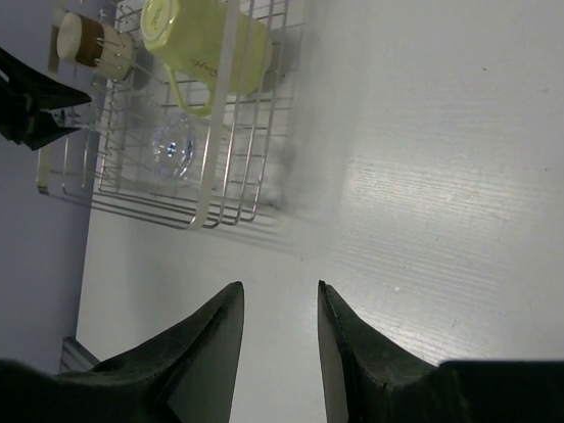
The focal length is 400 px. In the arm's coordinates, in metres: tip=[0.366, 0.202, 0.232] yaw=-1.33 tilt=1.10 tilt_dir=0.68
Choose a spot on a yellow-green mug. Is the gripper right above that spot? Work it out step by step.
Yellow-green mug: pixel (181, 30)
Going straight down, the gripper lands at: (466, 281)
Gap right in the picture ≈ -0.194 m
Gap up in the picture ≈ 0.219 m
Picture right, in the arm's axes = (cos(yaw), sin(yaw)) = (cos(-1.33), sin(-1.33)) = (0.238, -0.971)
Picture up, in the arm's axes = (-sin(yaw), cos(yaw)) = (0.971, 0.238)
Move = gap right × picture right + gap up × picture up = -0.194 × (0.238, -0.971) + 0.219 × (0.971, 0.238) = (0.166, 0.240) m
Goal = tip + move = (0.366, 0.202) + (0.166, 0.240) = (0.532, 0.442) m
Distance to move = √(0.166² + 0.240²) = 0.292 m
Lined up (within 0.02 m)? 0.292 ≥ 0.02, so no
